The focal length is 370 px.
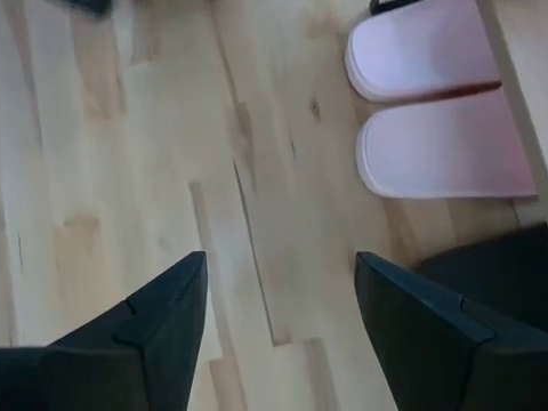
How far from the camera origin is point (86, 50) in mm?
357

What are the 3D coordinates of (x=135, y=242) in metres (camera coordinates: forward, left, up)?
(0.335, 0.127, -0.034)

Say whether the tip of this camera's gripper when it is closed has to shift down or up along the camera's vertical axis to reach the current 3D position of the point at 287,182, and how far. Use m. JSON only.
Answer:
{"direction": "up", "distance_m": 0.040}

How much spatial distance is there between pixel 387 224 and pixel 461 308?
0.273 meters

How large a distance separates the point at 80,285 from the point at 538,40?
0.375 metres

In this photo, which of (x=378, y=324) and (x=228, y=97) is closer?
(x=378, y=324)

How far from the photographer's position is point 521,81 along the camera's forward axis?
0.197 m

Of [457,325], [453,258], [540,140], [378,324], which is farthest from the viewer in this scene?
[453,258]

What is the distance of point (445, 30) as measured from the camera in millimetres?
335

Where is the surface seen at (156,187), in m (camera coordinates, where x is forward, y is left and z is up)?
(0.341, 0.109, 0.017)

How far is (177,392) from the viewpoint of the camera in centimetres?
7.7

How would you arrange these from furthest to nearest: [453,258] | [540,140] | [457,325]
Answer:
[453,258] → [540,140] → [457,325]

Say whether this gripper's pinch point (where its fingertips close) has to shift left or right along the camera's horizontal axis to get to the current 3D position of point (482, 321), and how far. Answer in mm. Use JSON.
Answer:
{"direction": "right", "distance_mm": 32}

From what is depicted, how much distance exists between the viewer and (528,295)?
0.996 feet

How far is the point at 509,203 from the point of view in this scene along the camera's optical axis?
1.106 ft

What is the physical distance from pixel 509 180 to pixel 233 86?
0.255 m

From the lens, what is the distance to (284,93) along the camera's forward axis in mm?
354

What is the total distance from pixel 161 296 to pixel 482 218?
1.090 ft

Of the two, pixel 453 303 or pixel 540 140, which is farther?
pixel 540 140

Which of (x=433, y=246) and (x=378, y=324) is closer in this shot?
(x=378, y=324)

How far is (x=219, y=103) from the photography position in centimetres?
35.3

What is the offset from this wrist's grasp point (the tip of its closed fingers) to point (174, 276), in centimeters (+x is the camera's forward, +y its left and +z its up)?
(-2.3, 2.9, 0.1)

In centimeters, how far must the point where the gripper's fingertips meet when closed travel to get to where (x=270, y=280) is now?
22.8

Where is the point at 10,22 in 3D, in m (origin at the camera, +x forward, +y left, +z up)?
(0.360, 0.268, 0.186)

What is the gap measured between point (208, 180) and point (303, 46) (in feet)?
0.525

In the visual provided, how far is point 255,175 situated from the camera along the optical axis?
1.128 ft
